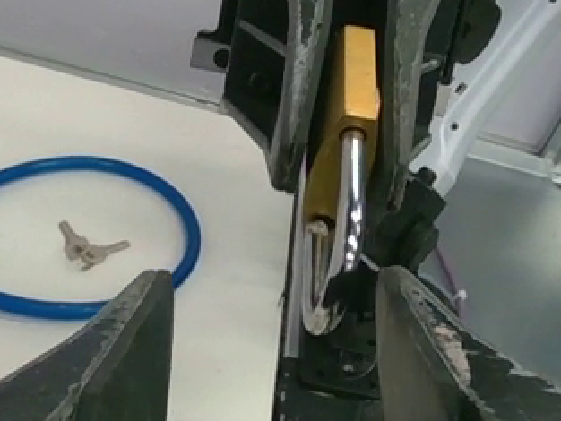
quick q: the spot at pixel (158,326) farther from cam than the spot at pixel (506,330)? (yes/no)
No.

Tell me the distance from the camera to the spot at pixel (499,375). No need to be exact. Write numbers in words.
Ninety-three millimetres.

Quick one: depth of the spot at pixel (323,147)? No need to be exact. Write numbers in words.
One hundred fifty-six millimetres.

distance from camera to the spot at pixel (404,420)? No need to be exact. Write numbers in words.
One hundred seven millimetres.

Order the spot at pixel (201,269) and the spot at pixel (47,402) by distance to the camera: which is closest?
The spot at pixel (47,402).

